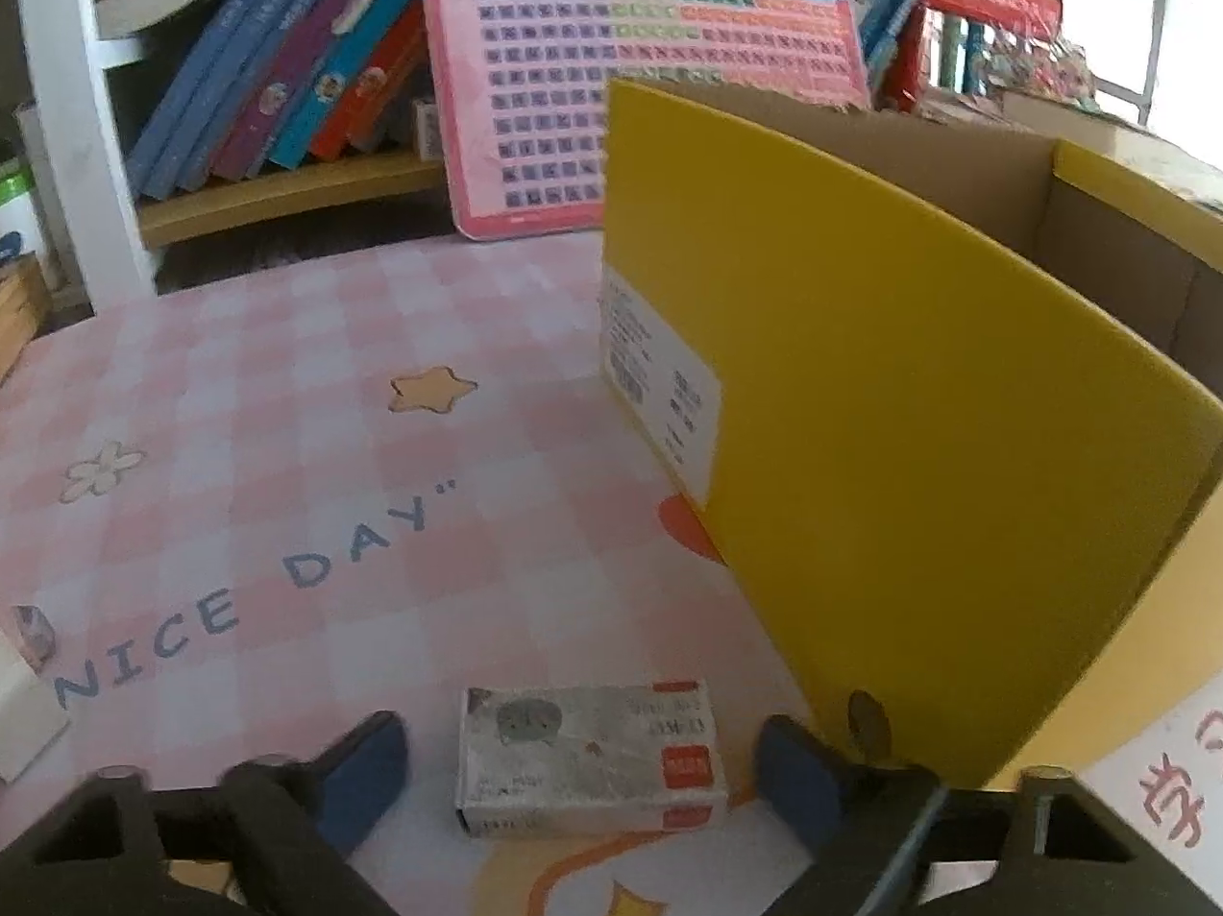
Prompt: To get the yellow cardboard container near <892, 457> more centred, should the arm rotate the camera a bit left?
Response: no

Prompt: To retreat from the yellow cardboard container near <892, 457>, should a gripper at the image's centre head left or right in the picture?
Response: left

